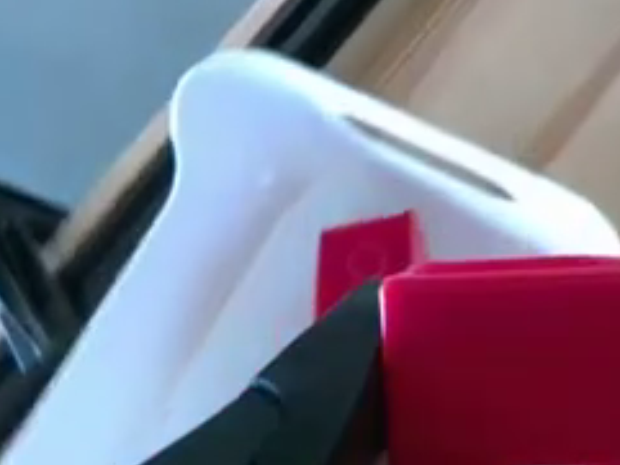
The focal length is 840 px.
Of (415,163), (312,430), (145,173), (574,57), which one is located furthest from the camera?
(145,173)

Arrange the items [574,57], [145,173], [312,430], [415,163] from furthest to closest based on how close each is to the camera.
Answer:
[145,173]
[574,57]
[415,163]
[312,430]

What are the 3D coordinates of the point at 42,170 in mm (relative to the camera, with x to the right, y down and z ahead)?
(-455, -111, 1539)

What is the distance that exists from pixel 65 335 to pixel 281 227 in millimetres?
79

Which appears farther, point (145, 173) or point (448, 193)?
point (145, 173)

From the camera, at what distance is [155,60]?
1512 mm

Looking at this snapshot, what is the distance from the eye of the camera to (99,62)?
1564 millimetres

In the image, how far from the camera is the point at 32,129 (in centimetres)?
157.5

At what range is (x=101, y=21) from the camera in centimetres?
158.8

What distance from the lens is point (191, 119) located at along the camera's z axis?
0.812 feet

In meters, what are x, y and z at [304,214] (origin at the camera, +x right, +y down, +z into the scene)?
(-0.001, -0.007, 0.301)

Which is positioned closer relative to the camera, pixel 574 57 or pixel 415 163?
pixel 415 163

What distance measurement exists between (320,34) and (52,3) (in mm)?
1467

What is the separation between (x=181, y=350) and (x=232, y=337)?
0.02 meters

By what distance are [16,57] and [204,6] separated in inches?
15.15

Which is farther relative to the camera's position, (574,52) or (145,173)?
(145,173)

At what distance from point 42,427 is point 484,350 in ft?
0.68

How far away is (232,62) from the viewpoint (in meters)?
0.24

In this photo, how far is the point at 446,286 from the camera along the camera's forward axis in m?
0.08

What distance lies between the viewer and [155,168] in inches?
12.42

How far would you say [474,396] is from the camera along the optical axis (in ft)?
0.27

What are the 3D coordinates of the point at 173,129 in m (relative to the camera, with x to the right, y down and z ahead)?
(-0.038, -0.030, 0.246)

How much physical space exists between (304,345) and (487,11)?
0.25 meters
